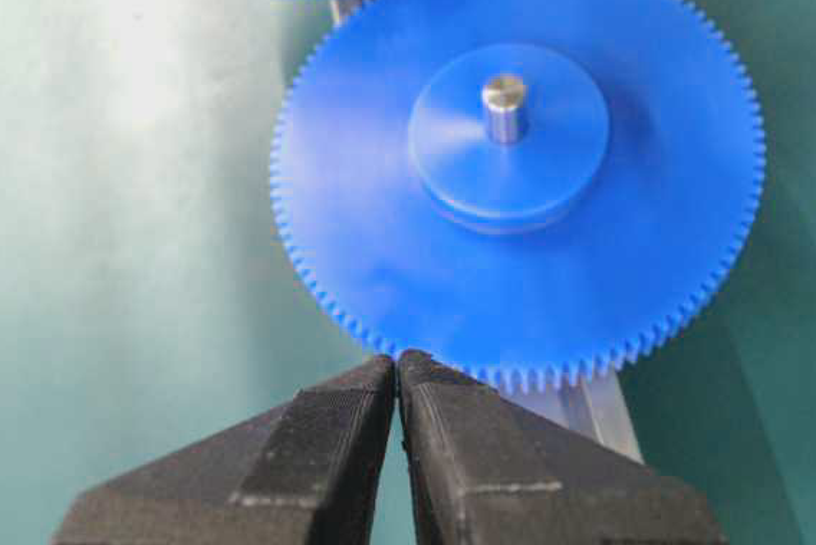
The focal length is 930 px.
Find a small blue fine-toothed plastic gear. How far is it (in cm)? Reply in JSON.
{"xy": [540, 259], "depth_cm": 27.2}
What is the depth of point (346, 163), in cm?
28.8
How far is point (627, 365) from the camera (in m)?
0.308
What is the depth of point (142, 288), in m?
0.342
